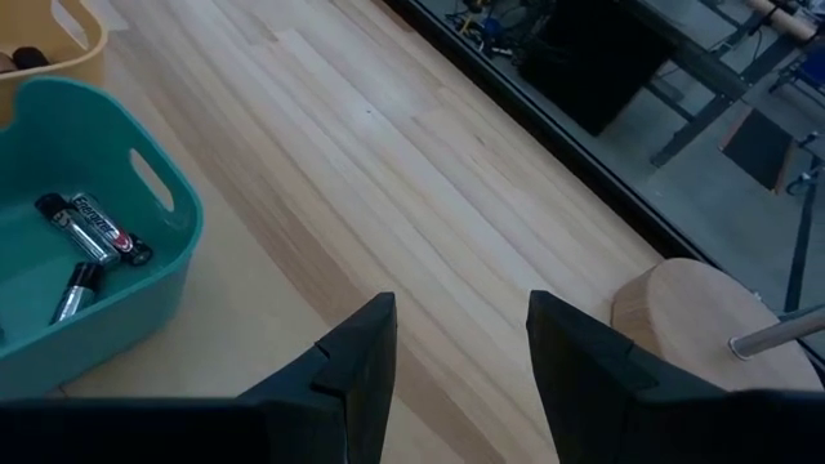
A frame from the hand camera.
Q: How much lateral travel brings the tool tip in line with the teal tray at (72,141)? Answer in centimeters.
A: Left by 15.8 centimetres.
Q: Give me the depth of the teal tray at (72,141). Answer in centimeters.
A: 18.0 centimetres.
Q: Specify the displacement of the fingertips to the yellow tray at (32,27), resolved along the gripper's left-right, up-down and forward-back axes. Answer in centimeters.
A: Left by 20.9 centimetres / up by 7.9 centimetres / forward by 14.5 centimetres.
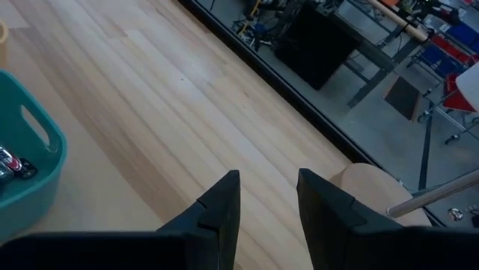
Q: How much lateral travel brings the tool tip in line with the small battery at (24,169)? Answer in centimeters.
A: Left by 16.4 centimetres.
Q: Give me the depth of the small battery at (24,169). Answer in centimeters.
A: 17.2 centimetres.
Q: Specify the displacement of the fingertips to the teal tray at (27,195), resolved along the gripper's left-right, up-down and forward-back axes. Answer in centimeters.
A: Left by 11.8 centimetres / down by 1.5 centimetres / forward by 0.8 centimetres.
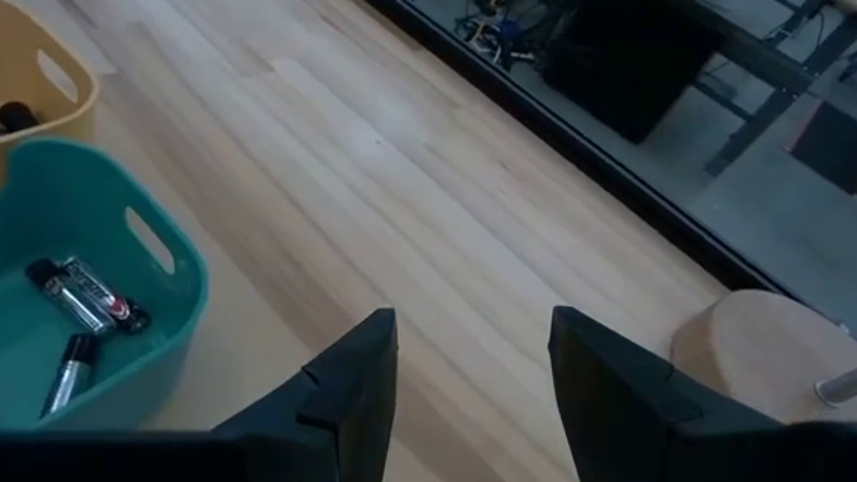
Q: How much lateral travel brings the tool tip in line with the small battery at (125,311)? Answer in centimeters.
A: Left by 13.1 centimetres.
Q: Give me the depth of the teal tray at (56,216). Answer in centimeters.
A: 19.8 centimetres.
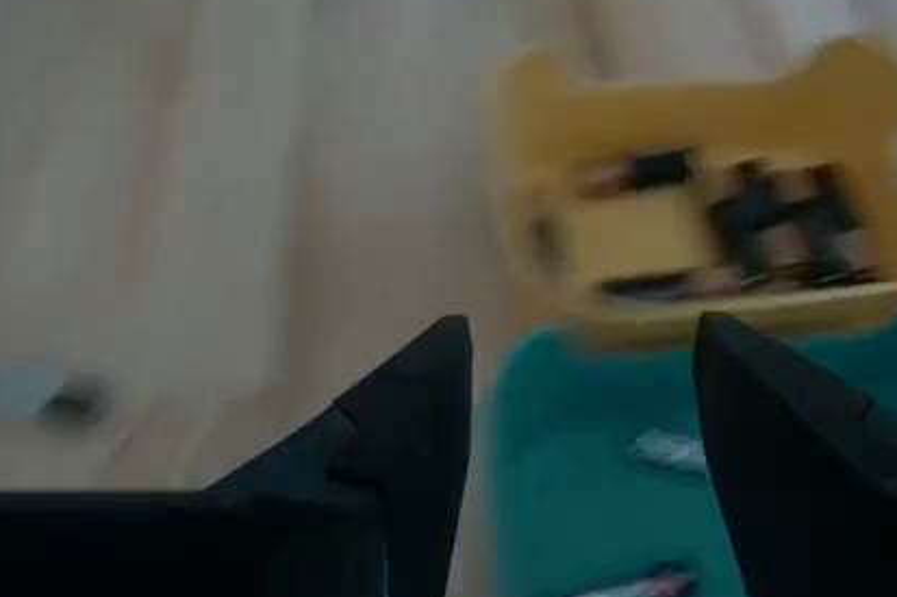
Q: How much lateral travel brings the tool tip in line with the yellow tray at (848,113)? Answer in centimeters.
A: Right by 11.9 centimetres.
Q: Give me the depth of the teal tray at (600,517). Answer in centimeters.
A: 20.6 centimetres.
